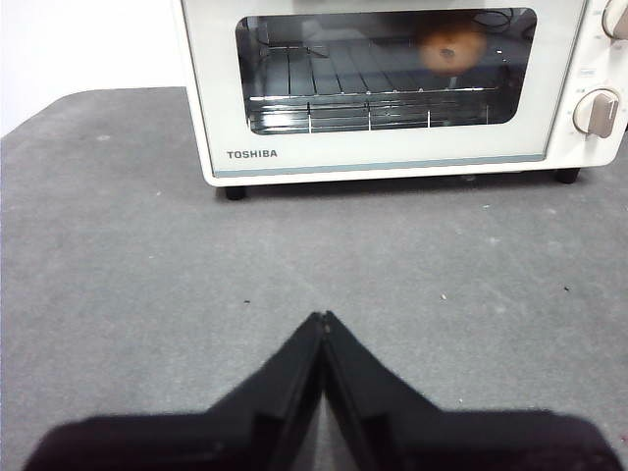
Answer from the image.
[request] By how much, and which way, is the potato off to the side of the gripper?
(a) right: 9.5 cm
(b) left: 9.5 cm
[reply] a
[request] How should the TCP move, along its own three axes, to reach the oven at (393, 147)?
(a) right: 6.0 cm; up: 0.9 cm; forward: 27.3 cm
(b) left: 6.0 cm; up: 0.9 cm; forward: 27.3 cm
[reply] a
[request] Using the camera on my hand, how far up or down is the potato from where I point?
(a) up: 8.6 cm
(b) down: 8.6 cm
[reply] a
